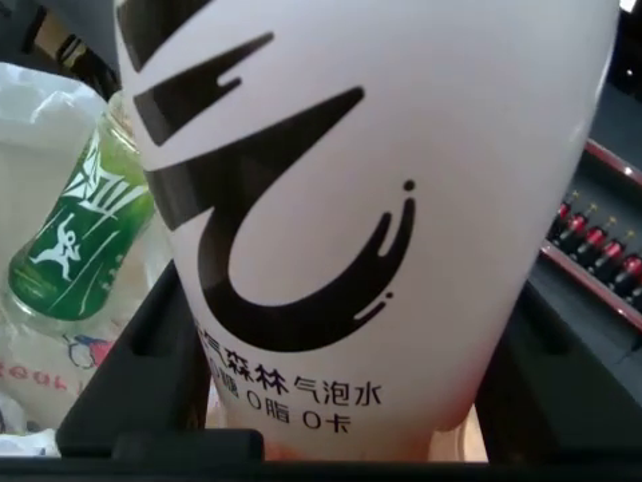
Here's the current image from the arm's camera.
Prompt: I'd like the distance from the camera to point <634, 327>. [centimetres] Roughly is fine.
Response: 177

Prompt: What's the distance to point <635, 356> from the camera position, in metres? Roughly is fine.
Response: 1.72

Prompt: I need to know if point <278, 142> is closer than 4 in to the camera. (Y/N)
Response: Y.

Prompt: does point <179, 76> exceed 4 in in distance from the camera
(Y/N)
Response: N.

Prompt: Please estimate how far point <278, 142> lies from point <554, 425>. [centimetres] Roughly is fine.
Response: 6

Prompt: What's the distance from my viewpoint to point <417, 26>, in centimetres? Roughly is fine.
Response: 5

